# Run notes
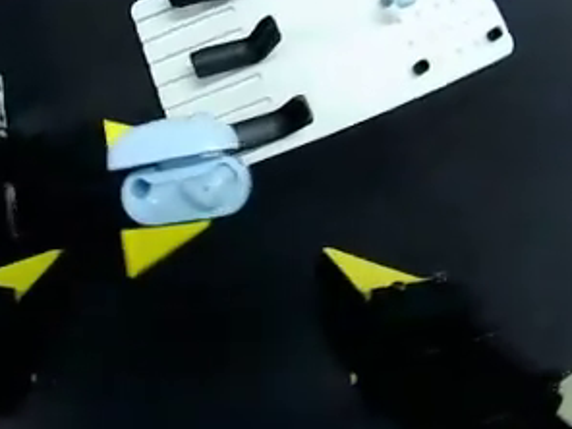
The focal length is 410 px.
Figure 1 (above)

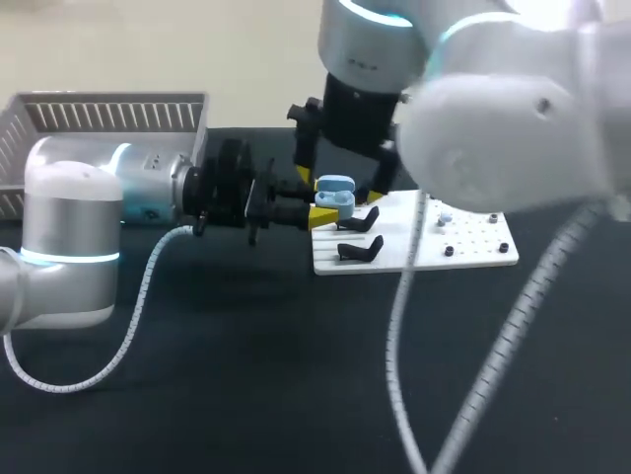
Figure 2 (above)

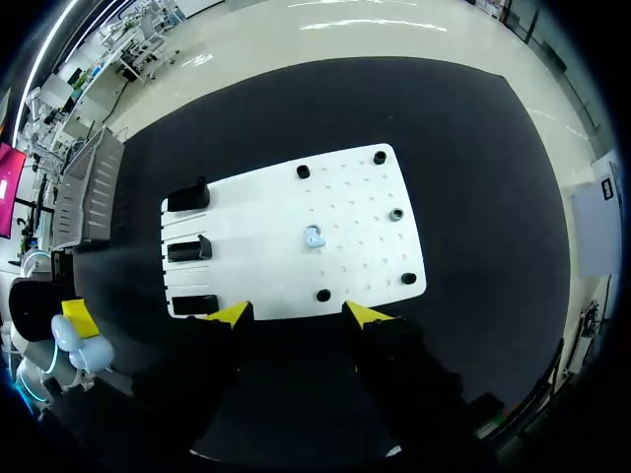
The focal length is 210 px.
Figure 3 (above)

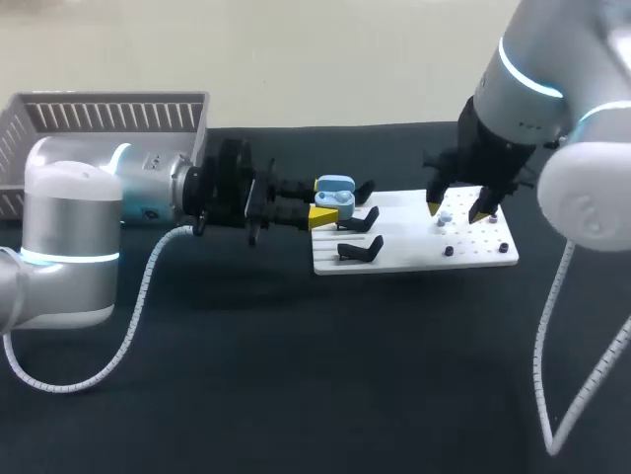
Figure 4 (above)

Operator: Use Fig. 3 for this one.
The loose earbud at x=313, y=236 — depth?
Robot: Looks like 7.0 inches.
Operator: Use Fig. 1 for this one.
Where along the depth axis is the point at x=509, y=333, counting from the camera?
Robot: 12.9 inches or so.
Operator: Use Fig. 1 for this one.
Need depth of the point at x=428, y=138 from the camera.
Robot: Estimated at 12.0 inches.
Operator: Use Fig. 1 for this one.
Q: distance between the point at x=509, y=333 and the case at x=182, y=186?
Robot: Close to 13.0 inches.
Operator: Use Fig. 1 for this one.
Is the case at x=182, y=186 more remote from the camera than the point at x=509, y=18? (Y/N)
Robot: N
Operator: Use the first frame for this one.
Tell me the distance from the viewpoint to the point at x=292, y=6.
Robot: The camera is 11.3 inches from the point at x=292, y=6.
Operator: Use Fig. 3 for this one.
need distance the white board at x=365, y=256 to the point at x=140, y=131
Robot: Roughly 18.9 inches.
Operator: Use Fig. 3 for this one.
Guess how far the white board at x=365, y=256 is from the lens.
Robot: Estimated at 7.4 inches.
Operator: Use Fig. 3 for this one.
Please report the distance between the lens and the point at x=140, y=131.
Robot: Looks like 11.9 inches.
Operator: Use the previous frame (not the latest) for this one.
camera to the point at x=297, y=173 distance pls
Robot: Somewhere near 8.0 inches.
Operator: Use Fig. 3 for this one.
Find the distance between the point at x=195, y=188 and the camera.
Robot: About 8.0 inches from the camera.
